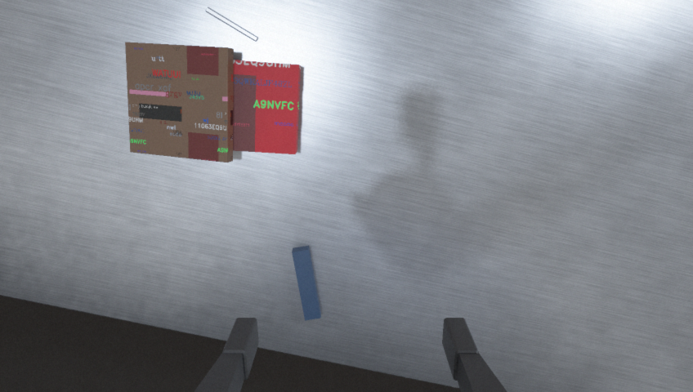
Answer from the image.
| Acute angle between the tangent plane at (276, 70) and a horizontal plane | 0 deg |
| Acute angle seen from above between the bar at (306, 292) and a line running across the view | 81 deg |
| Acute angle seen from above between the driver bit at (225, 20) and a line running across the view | 30 deg |
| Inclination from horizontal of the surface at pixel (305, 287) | 0 deg |
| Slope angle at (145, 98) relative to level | 15 deg |
